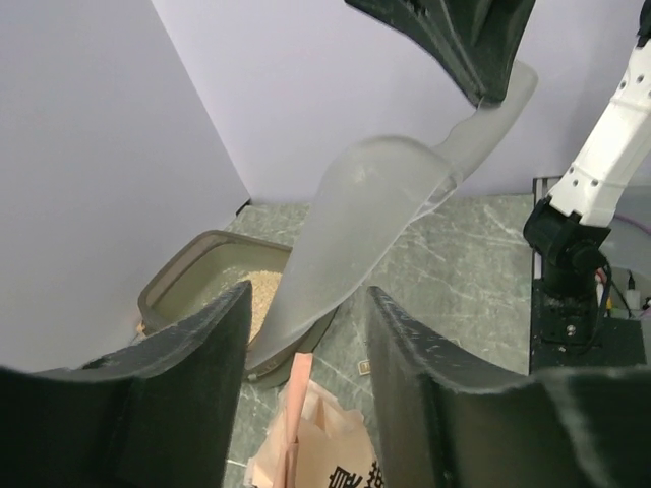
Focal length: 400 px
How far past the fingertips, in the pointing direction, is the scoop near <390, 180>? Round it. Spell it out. three centimetres
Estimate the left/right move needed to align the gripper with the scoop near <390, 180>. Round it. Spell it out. right three centimetres
